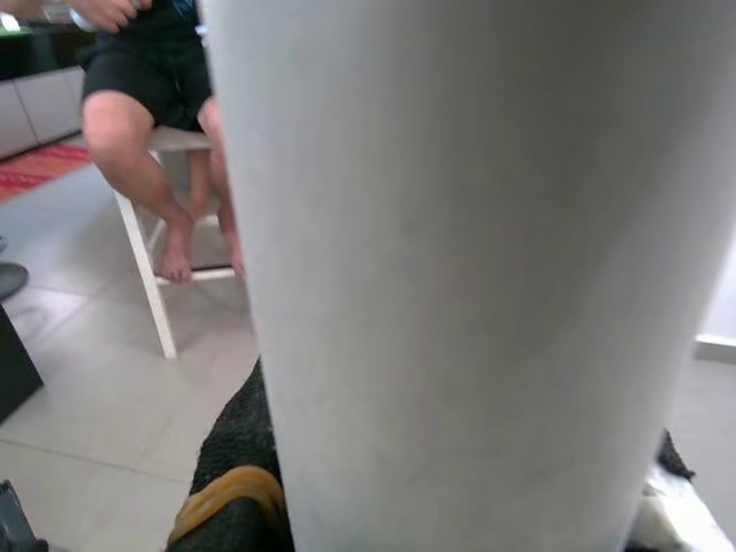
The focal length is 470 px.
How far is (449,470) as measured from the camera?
64 millimetres

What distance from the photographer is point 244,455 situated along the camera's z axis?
2.86 inches

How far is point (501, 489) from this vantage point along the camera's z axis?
64mm

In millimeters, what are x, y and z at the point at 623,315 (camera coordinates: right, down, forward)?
(33, 6, 60)

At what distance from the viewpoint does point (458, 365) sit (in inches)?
2.38

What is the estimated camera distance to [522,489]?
64mm

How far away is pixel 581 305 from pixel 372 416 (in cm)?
3.1

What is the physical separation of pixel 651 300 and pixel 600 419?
0.017 metres

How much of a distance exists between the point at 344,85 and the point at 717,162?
0.046m

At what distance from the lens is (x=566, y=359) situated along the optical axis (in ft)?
0.197

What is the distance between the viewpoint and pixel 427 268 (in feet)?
0.194

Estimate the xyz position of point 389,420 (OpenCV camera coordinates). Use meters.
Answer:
(0.003, 0.020, 0.063)

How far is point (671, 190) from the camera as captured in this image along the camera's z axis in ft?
0.186

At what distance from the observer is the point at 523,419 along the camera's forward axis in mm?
61

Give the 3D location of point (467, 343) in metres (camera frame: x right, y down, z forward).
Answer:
(0.013, 0.010, 0.060)

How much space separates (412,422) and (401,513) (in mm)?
15
